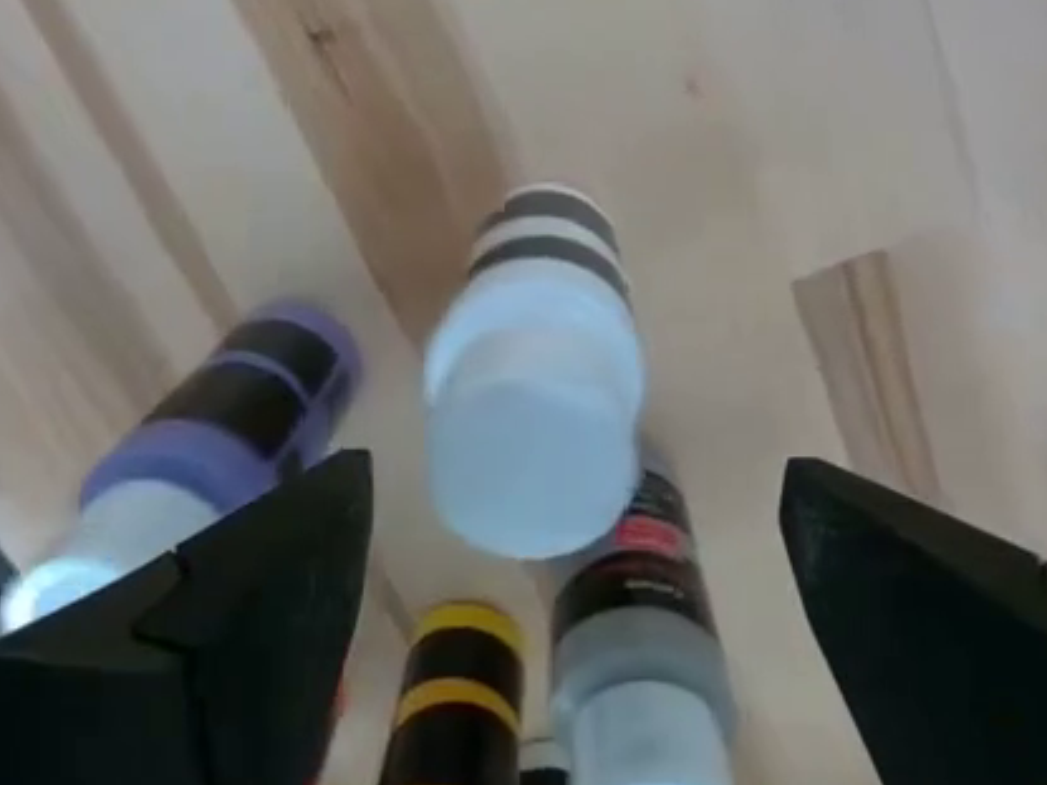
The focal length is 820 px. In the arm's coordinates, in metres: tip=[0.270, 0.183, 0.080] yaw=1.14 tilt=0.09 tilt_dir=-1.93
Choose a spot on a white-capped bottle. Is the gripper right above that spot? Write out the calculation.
White-capped bottle: pixel (533, 407)
Going straight down, the gripper lands at: (586, 486)
Error right in the image ≈ -0.007 m
Error up in the image ≈ 0.013 m
Image right, in the arm's axes = (cos(yaw), sin(yaw)) = (cos(1.14), sin(1.14)) = (0.418, 0.909)
Image up, in the arm's axes = (-sin(yaw), cos(yaw)) = (-0.909, 0.418)
Move = error right · image right + error up · image up = -0.007 · (0.418, 0.909) + 0.013 · (-0.909, 0.418) = (-0.015, -0.001) m
Target = tip + move = (0.270, 0.183) + (-0.015, -0.001) = (0.255, 0.182) m
Length of the move = √((-0.015)² + (-0.001)²) = 0.015 m
Lined up (within 0.02 m)? 0.015 < 0.02, so yes
